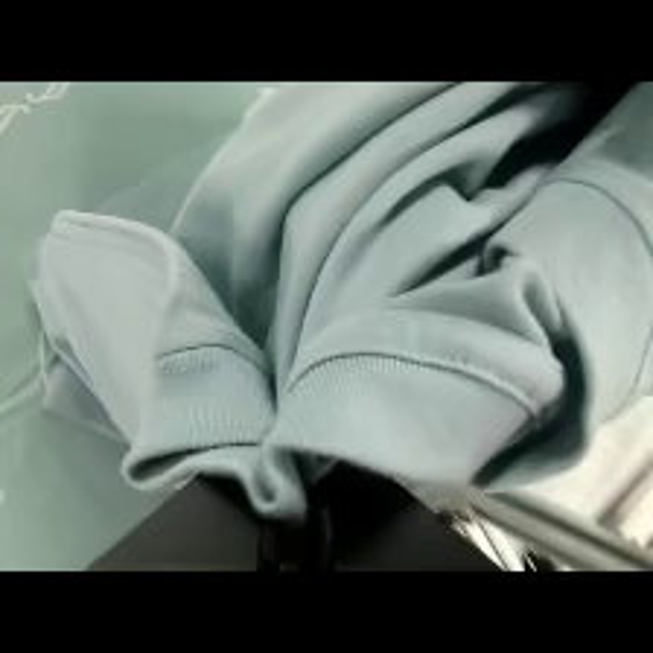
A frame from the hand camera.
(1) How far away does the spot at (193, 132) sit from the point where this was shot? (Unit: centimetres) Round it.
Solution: The camera is 39 cm from the spot at (193, 132).
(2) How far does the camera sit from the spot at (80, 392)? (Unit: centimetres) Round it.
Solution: I'd say 36 cm.
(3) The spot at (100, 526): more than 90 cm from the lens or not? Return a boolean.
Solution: False
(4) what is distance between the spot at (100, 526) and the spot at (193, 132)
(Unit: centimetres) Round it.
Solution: The distance is about 22 cm.
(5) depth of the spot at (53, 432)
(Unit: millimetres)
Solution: I'd estimate 360 mm.
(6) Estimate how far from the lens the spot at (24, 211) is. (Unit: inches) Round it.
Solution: Depth: 14 in.
